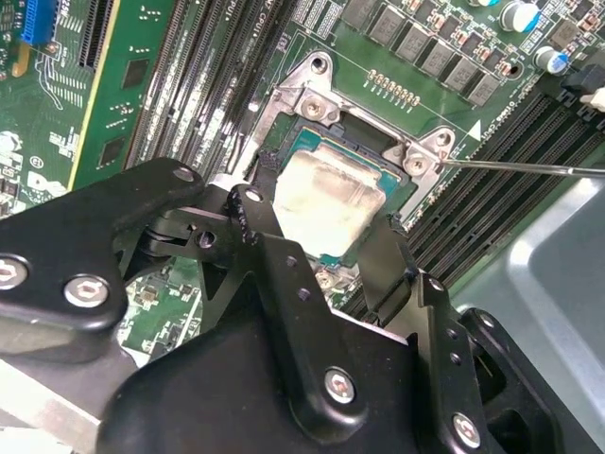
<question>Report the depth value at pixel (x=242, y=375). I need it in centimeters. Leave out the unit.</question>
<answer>6.3</answer>
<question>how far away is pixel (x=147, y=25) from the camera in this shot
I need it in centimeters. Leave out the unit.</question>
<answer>10.8</answer>
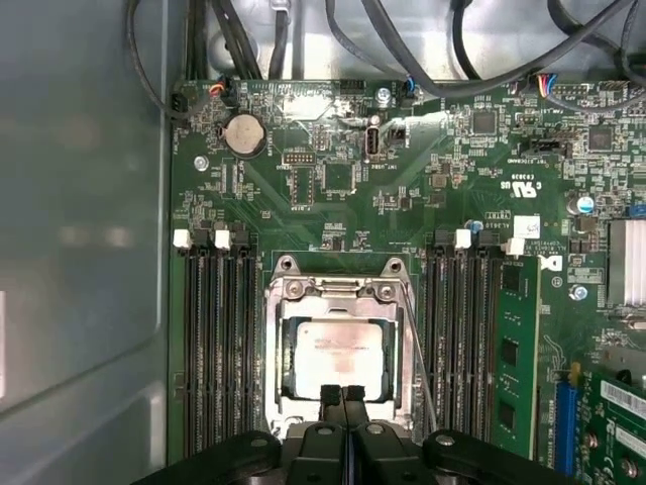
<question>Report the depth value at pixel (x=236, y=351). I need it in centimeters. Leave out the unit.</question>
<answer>20.9</answer>
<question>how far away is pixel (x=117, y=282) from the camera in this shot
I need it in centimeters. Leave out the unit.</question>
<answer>16.8</answer>
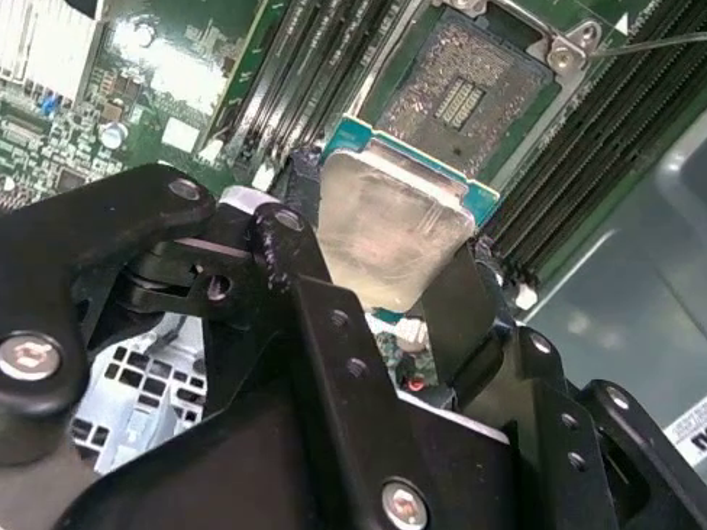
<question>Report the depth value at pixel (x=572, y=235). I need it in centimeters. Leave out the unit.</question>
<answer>26.9</answer>
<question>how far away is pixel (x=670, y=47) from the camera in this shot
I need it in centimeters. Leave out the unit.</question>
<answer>22.0</answer>
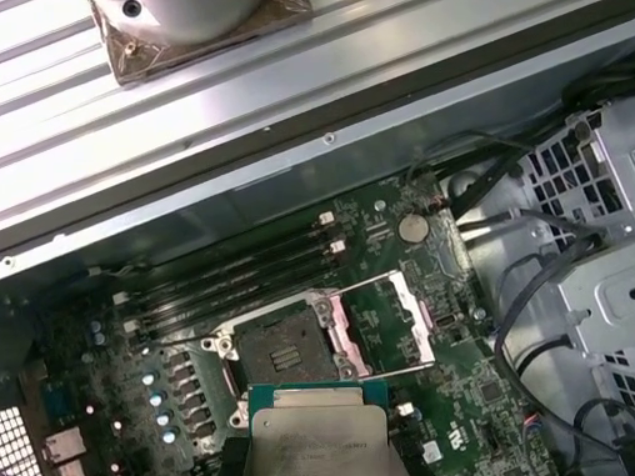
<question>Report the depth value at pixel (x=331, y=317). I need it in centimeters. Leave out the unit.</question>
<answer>33.4</answer>
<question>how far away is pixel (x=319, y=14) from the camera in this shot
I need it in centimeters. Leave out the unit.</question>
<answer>39.3</answer>
